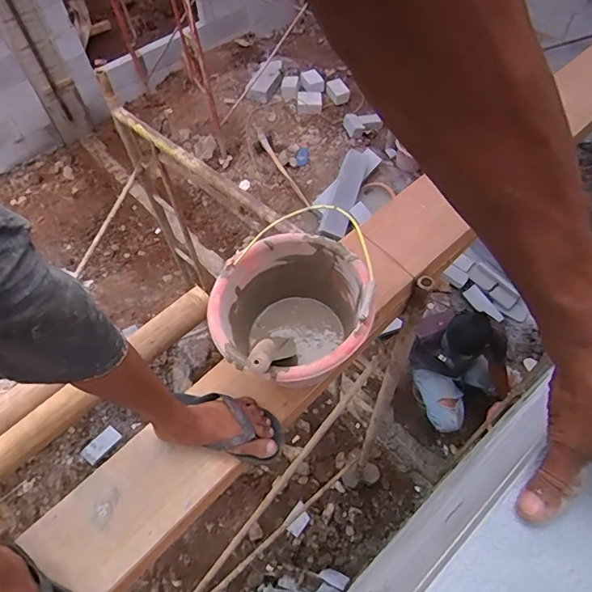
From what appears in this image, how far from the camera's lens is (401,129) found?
0.738ft

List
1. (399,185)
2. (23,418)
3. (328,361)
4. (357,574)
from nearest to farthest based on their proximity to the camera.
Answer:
(328,361) < (23,418) < (357,574) < (399,185)

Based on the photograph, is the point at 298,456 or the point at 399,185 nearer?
the point at 298,456

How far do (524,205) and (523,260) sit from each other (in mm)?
37

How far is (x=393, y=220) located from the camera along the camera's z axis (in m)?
1.042

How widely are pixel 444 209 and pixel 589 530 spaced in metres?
0.697

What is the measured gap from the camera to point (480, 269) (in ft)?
8.432

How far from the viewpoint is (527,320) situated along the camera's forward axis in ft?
7.999

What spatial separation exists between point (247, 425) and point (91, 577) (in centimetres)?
33.5

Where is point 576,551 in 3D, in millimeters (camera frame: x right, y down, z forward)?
(161, 147, 264)

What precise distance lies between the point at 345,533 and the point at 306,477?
0.983 feet

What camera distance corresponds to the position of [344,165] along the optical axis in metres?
2.788

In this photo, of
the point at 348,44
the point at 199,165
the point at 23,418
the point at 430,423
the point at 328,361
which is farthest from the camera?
the point at 430,423

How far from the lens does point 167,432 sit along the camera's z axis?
2.562ft

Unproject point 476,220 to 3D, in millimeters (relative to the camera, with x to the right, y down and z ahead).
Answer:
(92, -39, 234)

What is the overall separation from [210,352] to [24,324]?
7.010 feet

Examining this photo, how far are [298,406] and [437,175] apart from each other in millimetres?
686

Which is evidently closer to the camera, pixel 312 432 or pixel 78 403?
pixel 78 403

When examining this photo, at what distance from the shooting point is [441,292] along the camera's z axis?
2.561 metres

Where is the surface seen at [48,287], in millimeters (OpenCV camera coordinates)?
(-254, -9, 472)

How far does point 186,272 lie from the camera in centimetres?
203.2

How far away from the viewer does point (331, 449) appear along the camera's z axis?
7.528 feet

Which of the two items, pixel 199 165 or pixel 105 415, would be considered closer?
pixel 199 165
